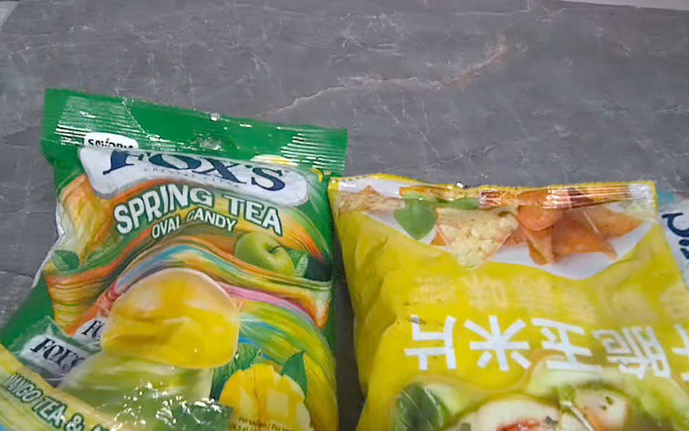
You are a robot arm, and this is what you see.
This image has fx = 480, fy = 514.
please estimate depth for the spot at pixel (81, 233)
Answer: 18.6 cm
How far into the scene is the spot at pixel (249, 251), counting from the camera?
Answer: 16.6 cm
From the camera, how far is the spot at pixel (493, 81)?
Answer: 33.0 cm
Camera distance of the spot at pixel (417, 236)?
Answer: 17.9 cm
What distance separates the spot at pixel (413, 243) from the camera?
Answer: 17.7 cm
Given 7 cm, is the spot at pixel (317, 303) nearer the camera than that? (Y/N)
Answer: N
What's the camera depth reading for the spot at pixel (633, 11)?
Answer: 41.6 cm
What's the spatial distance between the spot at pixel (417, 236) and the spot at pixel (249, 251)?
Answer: 6.0 cm
